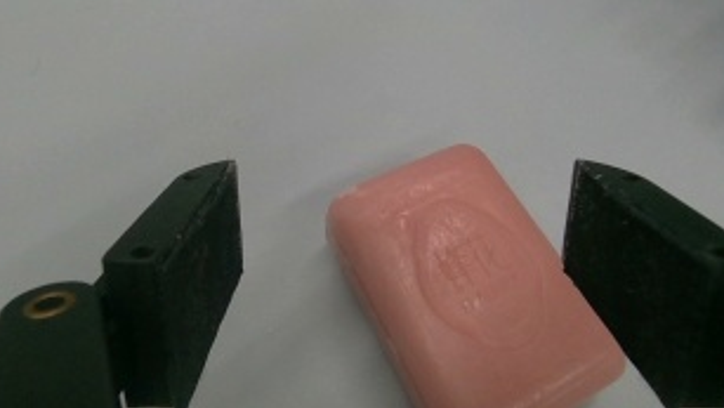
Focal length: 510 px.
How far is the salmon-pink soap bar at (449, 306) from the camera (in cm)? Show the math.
Real size ≈ 5.1 cm
Opposite edges: (384, 347), (549, 246)
Size in the image = √((549 − 384)² + (347 − 246)²) = 193 px
Distance from the camera = focal length × real size ÷ size in the image = 510 × 5.1 ÷ 193 = 13.5 cm
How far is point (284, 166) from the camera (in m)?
0.177
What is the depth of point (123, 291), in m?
0.067
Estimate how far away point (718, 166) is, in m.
0.192
